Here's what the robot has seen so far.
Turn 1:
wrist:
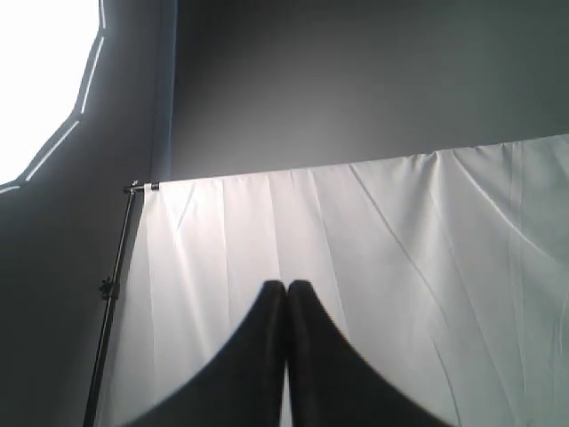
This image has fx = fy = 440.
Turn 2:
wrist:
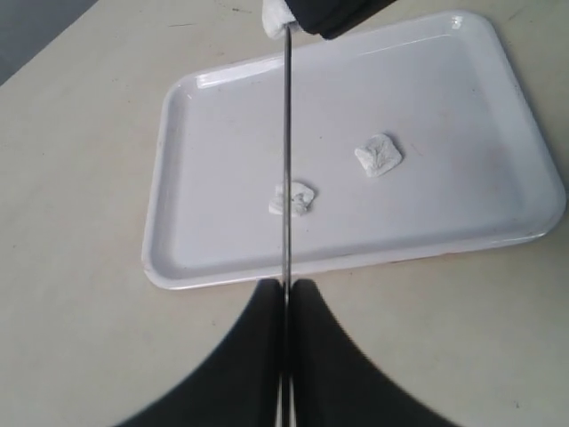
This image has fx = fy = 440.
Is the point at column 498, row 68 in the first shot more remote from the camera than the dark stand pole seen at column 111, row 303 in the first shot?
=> yes
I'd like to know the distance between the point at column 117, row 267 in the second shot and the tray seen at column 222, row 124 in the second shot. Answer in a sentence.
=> Between the point at column 117, row 267 in the second shot and the tray seen at column 222, row 124 in the second shot, the distance is 131 mm.
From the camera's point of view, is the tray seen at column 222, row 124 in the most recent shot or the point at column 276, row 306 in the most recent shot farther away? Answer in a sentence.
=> Measured from the camera, the farther of the point at column 276, row 306 in the most recent shot and the tray seen at column 222, row 124 in the most recent shot is the tray seen at column 222, row 124 in the most recent shot.
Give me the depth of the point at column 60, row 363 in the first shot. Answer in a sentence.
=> The distance between the lens and the point at column 60, row 363 in the first shot is 867 mm.
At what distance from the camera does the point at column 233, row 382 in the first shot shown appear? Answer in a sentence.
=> Along the camera's viewing axis, the point at column 233, row 382 in the first shot shown is 70 mm out.
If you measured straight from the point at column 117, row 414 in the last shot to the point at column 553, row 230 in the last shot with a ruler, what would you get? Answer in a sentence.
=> As the crow flies, the point at column 117, row 414 in the last shot to the point at column 553, row 230 in the last shot is 267 mm.
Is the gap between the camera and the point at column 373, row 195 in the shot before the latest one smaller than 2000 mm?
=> yes
